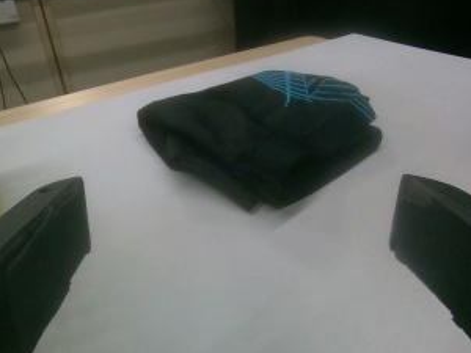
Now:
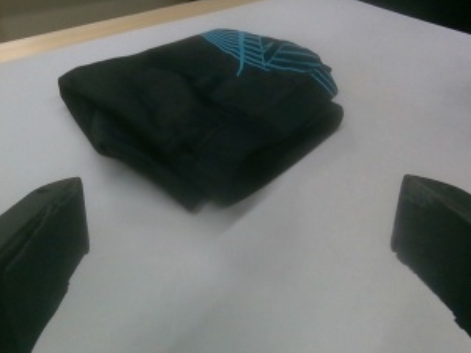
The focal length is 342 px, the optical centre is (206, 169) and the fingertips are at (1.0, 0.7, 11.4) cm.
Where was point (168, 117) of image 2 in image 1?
[229, 136]
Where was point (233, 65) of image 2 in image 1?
[281, 98]
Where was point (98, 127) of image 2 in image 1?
[171, 145]
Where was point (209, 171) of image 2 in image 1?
[264, 176]
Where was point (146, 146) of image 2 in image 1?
[211, 159]
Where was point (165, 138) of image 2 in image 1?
[227, 151]
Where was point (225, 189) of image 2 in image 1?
[277, 190]
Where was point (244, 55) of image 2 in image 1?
[290, 90]
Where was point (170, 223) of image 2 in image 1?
[231, 221]
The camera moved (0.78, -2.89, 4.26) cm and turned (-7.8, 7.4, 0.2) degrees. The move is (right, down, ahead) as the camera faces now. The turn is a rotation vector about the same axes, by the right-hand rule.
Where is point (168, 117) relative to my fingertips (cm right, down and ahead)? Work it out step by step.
Same point in image 1: (229, 136)
Lens distortion: small
Without the rotation = (229, 136) rotated by (7.8, -7.4, -0.2) degrees = (185, 88)
Parallax in y = 88 - 117 = -29 px
Pixels from centre = 88 - 169 = -81 px
Depth = (focal length * move down - pixels from centre * move ahead) / parallax = (342 * (-2.89) - (-81) * 4.26) / (-29) = (-988.38 - (-345.06)) / (-29) = -643.32 / (-29) = 22.2 cm
Right of the camera = (x - centre x) * depth / focal length = (168 - 206) * 22.2 / 342 = -2.5 cm
Down from the camera = (y - centre y) * depth / focal length = (117 - 169) * 22.2 / 342 = -3.4 cm
From the fingertips = (right, down, depth) - fingertips = (-2.5, -3.4, 22.2) - (1.0, 0.7, 11.4) = (-3.5, -4.1, 10.8) cm
Between the fingers? no
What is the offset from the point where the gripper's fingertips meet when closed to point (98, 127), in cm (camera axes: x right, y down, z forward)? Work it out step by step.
Same point in image 1: (171, 145)
Lens distortion: small
Without the rotation = (171, 145) rotated by (7.8, -7.4, -0.2) degrees = (124, 97)
Parallax in y = 97 - 127 = -30 px
Pixels from centre = 97 - 169 = -72 px
Depth = (focal length * move down - pixels from centre * move ahead) / parallax = (342 * (-2.89) - (-72) * 4.26) / (-30) = (-988.38 - (-306.72)) / (-30) = -681.66 / (-30) = 22.7 cm
Right of the camera = (x - centre x) * depth / focal length = (98 - 206) * 22.7 / 342 = -7.2 cm
Down from the camera = (y - centre y) * depth / focal length = (127 - 169) * 22.7 / 342 = -2.8 cm
From the fingertips = (right, down, depth) - fingertips = (-7.2, -2.8, 22.7) - (1.0, 0.7, 11.4) = (-8.2, -3.5, 11.3) cm
Between the fingers? no
